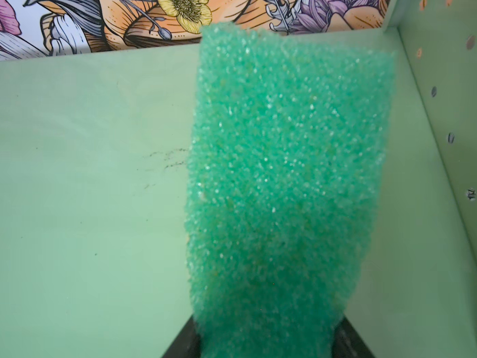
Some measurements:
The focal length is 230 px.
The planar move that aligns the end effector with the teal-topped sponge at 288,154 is 1 centimetre to the right and 6 centimetres up.
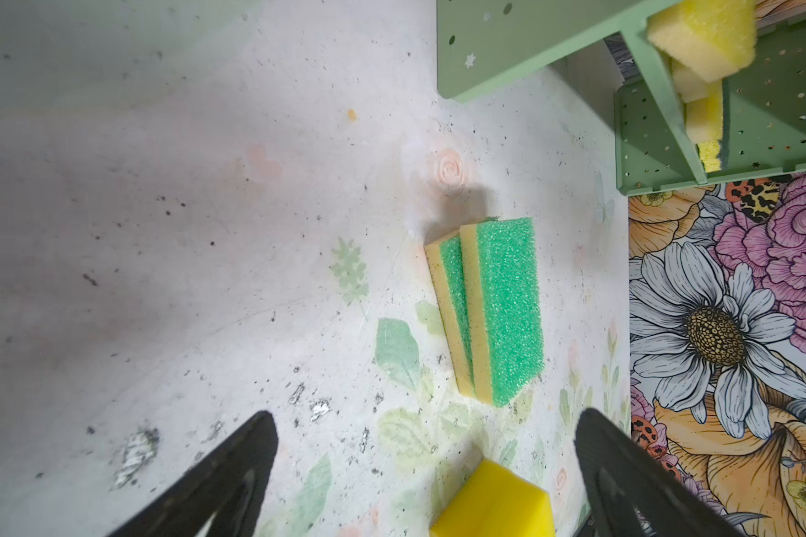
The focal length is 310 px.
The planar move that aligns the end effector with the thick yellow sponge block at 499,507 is 5 centimetres to the right and 16 centimetres down.
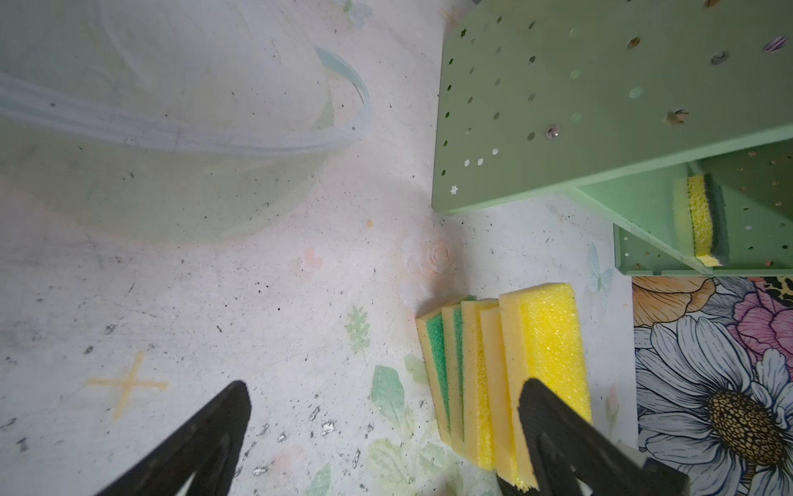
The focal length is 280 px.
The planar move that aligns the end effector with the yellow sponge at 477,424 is 7 centimetres to the right and 13 centimetres down.
